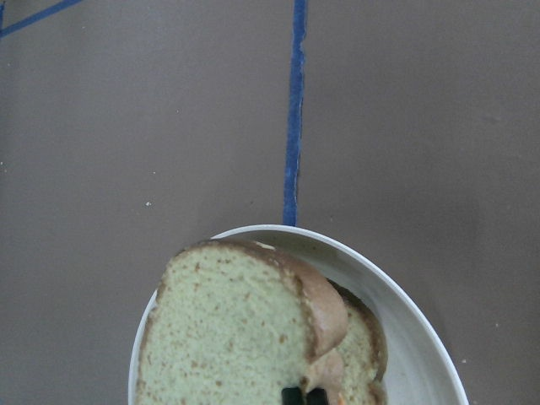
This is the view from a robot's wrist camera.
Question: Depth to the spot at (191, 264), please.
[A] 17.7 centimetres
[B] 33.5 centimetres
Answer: [A] 17.7 centimetres

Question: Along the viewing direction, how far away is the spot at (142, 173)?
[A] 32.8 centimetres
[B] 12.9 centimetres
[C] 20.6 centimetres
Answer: [A] 32.8 centimetres

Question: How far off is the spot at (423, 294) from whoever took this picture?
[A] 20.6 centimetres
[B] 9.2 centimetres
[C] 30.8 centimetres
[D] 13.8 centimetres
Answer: [A] 20.6 centimetres

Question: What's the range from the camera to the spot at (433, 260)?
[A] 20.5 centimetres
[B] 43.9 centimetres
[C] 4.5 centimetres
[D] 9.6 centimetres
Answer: [A] 20.5 centimetres

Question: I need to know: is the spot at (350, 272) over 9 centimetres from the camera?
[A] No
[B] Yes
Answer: [B] Yes

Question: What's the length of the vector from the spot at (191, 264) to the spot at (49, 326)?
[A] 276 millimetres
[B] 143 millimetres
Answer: [A] 276 millimetres

